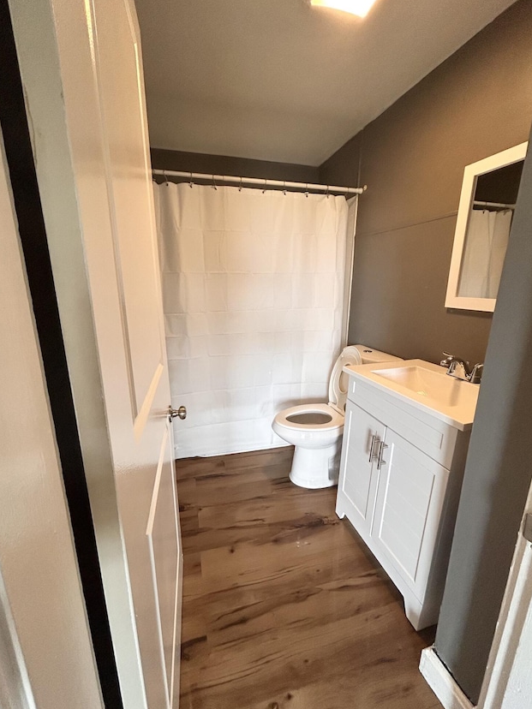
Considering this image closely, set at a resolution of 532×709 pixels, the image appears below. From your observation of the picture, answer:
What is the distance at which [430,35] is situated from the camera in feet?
4.65

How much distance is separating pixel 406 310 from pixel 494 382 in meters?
1.16

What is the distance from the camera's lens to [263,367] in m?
2.39

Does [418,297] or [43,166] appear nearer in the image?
[43,166]

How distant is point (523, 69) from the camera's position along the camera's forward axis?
1227mm

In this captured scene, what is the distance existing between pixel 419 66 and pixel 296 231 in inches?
40.3

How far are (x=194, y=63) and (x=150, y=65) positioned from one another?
221mm

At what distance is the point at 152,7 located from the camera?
1302 mm

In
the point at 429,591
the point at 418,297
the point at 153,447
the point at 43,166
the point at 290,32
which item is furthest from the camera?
the point at 418,297

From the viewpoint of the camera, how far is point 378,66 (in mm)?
1595

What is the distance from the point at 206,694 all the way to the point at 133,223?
4.79 feet

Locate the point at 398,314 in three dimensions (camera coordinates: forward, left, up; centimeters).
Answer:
(195, -82, 24)

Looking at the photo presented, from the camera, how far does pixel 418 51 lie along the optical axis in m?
1.50

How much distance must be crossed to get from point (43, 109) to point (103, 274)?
18 centimetres

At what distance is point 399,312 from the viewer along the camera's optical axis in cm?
194

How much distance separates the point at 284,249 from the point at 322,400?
3.95ft

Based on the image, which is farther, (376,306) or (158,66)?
(376,306)

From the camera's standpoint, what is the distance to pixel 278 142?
7.79ft

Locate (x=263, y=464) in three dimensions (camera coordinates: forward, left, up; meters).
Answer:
(2.32, 0.02, -0.81)

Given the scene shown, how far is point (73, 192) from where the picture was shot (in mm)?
339

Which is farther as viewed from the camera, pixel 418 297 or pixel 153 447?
pixel 418 297

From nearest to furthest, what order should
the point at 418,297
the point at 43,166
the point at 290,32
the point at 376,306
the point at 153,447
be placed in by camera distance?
the point at 43,166, the point at 153,447, the point at 290,32, the point at 418,297, the point at 376,306

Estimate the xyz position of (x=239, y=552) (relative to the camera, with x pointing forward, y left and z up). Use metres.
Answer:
(1.57, 0.13, -0.99)
